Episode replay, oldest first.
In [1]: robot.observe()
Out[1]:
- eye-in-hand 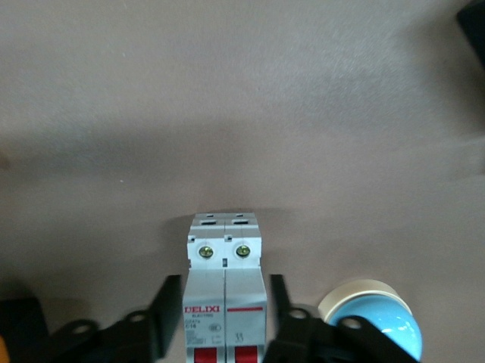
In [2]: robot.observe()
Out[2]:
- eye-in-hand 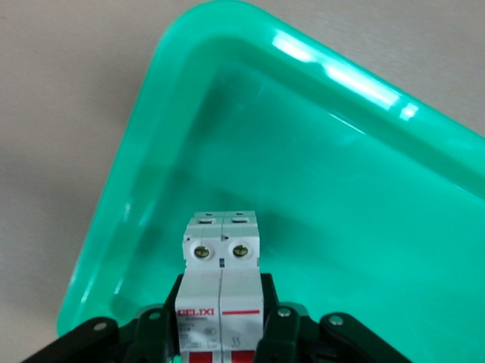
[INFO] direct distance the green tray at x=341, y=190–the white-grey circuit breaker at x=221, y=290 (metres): 0.093
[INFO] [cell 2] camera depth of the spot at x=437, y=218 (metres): 0.174
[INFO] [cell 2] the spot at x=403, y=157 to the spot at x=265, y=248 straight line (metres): 0.099
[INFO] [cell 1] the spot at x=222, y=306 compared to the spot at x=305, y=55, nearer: spot at x=222, y=306
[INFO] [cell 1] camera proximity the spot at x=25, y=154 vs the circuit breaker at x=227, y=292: circuit breaker at x=227, y=292
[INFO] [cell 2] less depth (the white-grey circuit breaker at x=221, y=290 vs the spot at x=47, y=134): white-grey circuit breaker at x=221, y=290
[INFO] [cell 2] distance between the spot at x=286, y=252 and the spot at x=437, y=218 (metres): 0.093
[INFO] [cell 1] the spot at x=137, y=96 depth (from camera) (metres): 0.160
